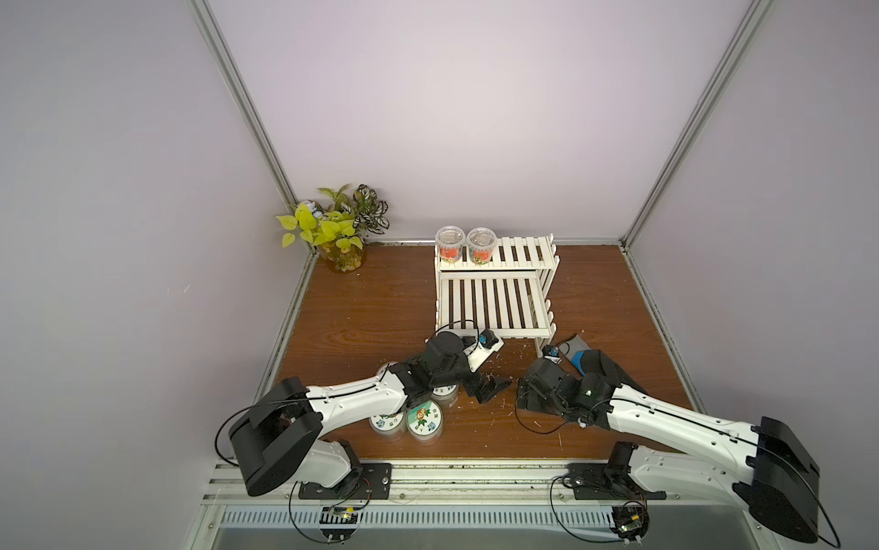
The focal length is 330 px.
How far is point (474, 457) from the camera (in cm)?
78.6
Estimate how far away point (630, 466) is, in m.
0.630
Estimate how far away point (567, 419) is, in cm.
58.9
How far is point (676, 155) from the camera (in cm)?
96.7
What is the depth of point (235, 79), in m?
0.810
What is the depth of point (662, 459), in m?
0.590
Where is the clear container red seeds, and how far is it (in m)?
(450, 239), 0.768 m
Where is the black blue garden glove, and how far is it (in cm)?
(594, 362), 92.3 cm
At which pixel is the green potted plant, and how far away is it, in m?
(339, 229), 0.978 m
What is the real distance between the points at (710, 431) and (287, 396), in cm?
58.4
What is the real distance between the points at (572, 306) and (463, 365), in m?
0.517
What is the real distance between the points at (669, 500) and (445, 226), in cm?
78.6
